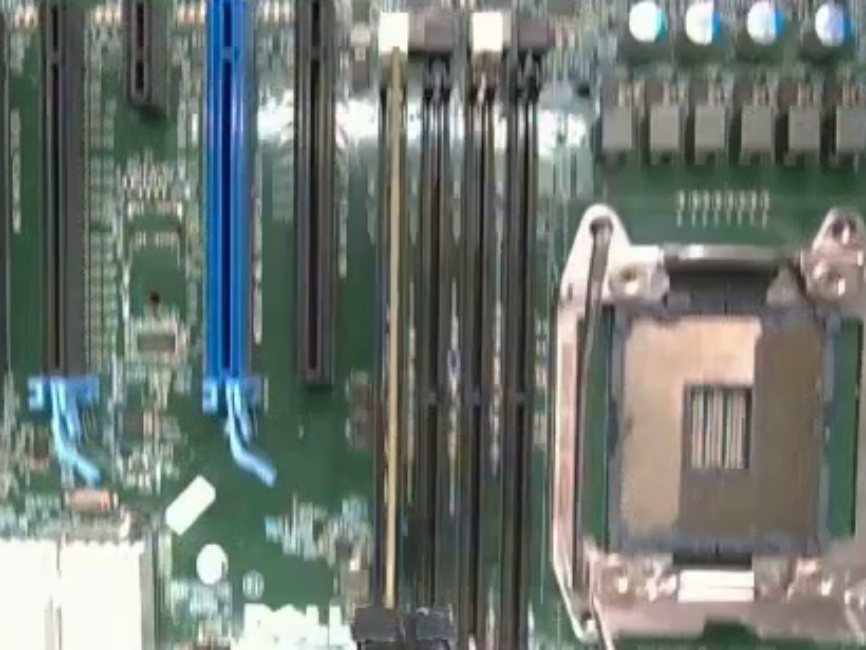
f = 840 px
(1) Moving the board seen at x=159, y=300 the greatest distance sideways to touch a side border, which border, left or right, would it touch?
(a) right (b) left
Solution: a
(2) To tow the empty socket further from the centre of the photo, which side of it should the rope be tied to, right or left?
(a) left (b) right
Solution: b
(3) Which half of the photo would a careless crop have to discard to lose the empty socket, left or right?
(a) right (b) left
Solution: a
